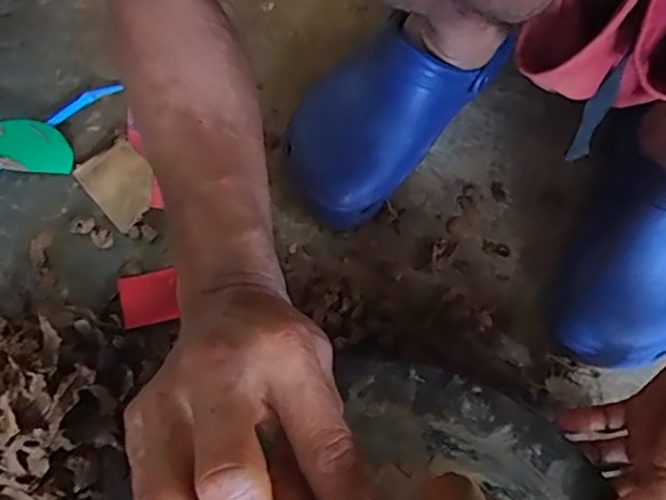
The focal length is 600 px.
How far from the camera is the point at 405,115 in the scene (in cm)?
47.9

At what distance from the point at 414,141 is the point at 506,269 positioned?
0.132 metres

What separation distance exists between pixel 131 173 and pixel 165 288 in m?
0.106

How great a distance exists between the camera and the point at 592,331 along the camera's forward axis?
1.468 feet

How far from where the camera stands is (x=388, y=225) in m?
0.504

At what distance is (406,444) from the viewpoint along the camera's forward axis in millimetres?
358

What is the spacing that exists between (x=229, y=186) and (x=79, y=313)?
20.4cm

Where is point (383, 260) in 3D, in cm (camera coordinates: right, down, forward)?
(4.2, 0.9, 49.5)

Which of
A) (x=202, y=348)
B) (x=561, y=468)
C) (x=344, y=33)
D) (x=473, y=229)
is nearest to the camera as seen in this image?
(x=202, y=348)

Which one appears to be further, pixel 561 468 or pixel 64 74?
pixel 64 74

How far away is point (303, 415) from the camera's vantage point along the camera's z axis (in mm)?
219

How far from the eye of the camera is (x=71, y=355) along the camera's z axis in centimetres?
42.5

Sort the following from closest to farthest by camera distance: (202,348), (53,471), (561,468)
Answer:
(202,348)
(561,468)
(53,471)

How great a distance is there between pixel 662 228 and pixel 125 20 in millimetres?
396

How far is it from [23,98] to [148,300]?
230mm

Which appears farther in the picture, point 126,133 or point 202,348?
point 126,133

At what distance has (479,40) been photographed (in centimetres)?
45.2

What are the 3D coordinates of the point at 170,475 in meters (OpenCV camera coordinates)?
(-0.059, 0.081, 0.209)

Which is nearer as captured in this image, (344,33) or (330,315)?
(330,315)

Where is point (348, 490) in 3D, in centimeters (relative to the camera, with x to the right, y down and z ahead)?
(0.5, 8.8, 21.5)

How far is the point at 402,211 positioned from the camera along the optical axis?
51.0 cm

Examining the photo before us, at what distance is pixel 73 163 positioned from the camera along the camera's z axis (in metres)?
0.508

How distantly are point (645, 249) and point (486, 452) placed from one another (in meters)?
0.209
